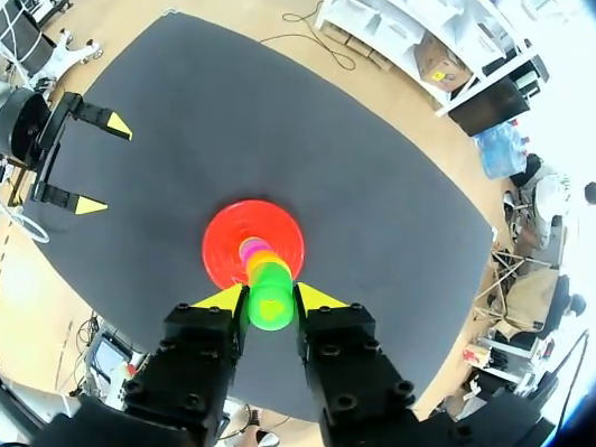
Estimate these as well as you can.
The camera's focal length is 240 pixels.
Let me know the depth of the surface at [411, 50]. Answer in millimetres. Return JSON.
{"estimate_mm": 1187}
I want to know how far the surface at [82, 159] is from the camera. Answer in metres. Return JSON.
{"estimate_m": 0.320}
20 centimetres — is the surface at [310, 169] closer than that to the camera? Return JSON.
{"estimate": false}
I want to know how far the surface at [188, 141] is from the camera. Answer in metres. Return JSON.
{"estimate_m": 0.378}
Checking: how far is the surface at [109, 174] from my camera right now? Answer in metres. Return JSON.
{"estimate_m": 0.338}
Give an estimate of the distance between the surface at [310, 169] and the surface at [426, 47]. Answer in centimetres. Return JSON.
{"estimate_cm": 146.4}
